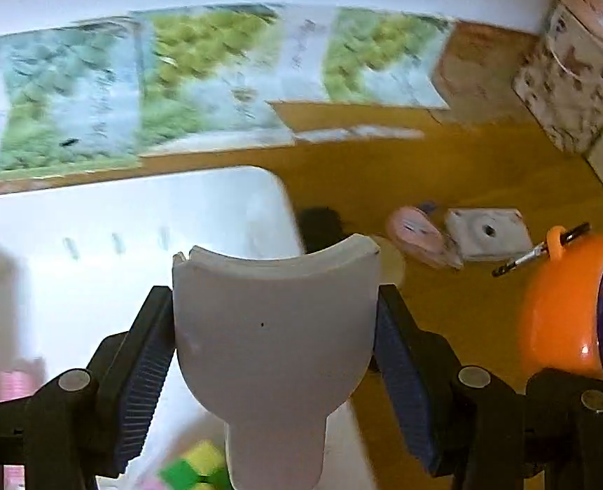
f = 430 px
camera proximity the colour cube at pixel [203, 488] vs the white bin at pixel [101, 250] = the colour cube
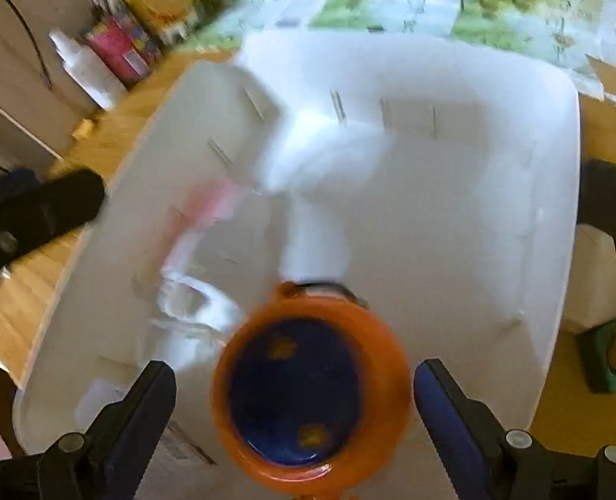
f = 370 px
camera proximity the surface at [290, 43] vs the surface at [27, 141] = the surface at [290, 43]
